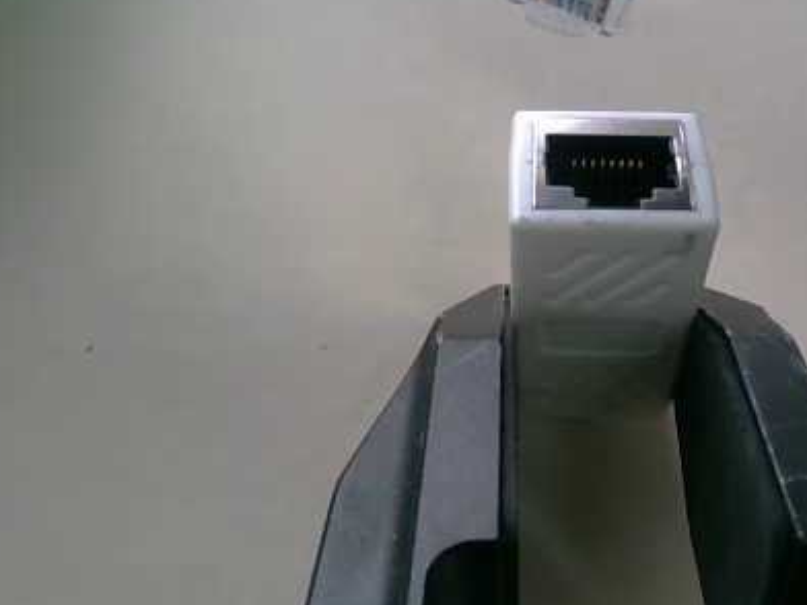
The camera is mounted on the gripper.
Q1. I'd like to know the width of the white coupler. I need it in millimetres. Roughly is fine.
A1. 20 mm.

Q2. How much distance separates the camera from the white coupler? I need it in millimetres. Roughly is fine.
A2. 82 mm.

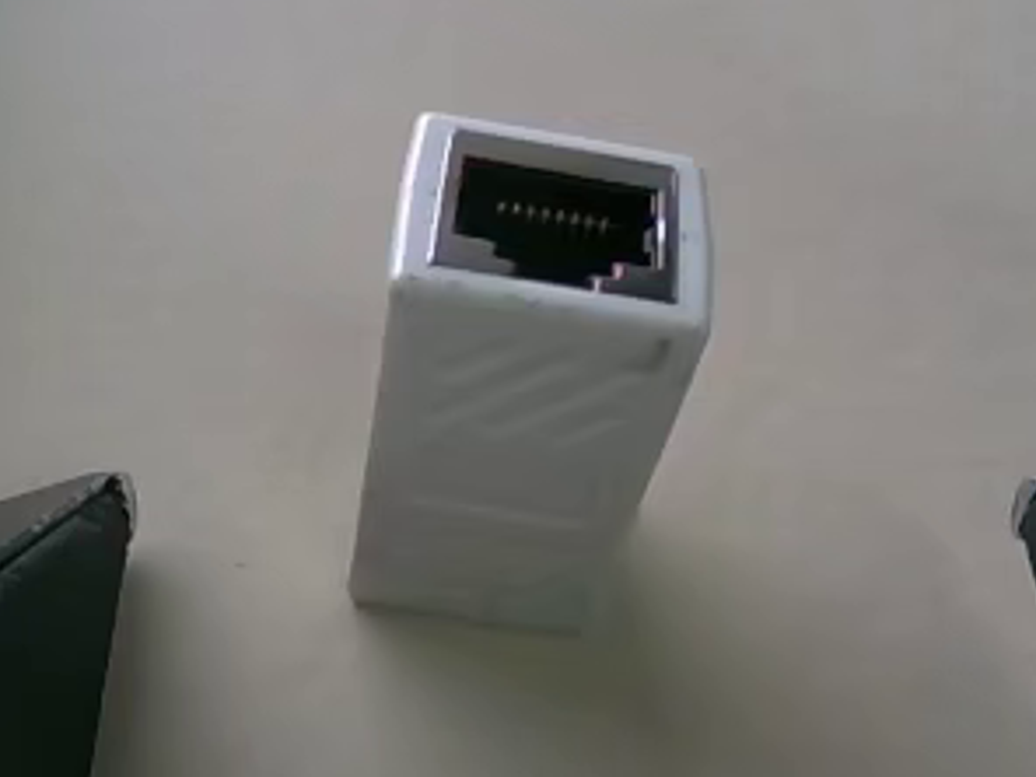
Q3. How much distance separates the camera from the white coupler? I need it in millimetres. Roughly is fine.
A3. 87 mm.

